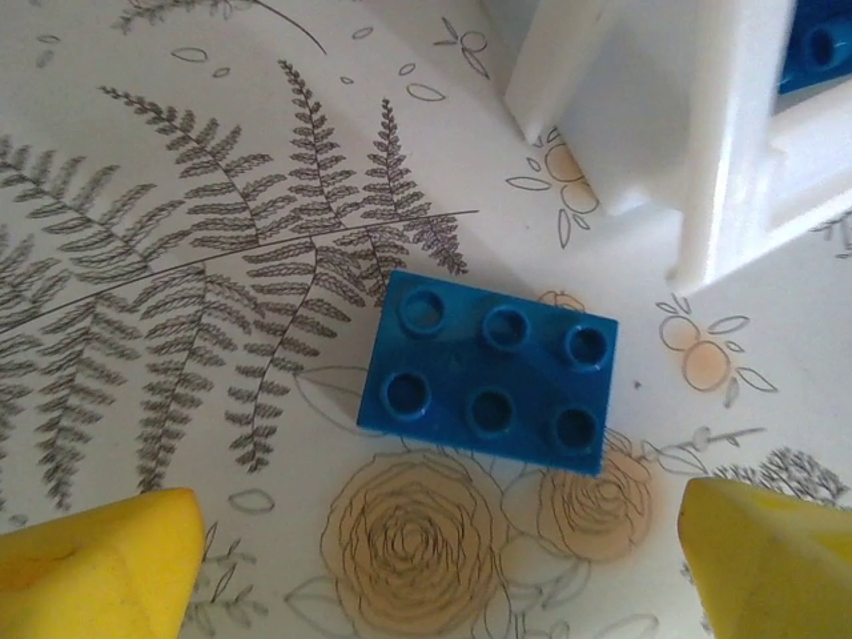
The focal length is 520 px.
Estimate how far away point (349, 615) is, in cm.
10.7
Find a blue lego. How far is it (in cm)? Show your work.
Location: (477, 369)
Edge pixels: (374, 347), (607, 399)
Size in the image = √((607 - 374)² + (399 - 347)²) = 239 px
True size ≈ 4.6 cm
Distance = focal length × true size / size in the image = 520 × 4.6 / 239 = 10.0 cm
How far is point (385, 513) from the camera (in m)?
0.11
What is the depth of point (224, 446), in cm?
11.2
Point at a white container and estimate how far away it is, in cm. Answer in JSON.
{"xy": [658, 89], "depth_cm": 9.2}
